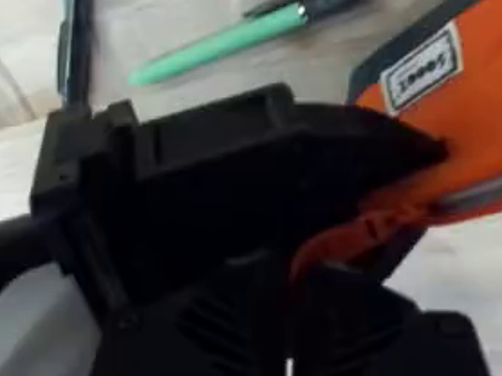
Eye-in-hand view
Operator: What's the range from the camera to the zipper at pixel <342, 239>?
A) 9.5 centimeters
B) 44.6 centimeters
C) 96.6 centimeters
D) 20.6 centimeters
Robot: D
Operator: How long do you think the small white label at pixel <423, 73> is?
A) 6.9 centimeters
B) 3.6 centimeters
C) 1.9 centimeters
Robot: B
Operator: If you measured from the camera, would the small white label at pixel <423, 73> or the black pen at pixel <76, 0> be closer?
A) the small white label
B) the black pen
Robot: A
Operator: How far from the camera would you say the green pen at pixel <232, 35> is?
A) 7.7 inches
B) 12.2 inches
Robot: B
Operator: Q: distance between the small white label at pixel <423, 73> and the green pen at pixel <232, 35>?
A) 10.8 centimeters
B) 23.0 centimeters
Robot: A
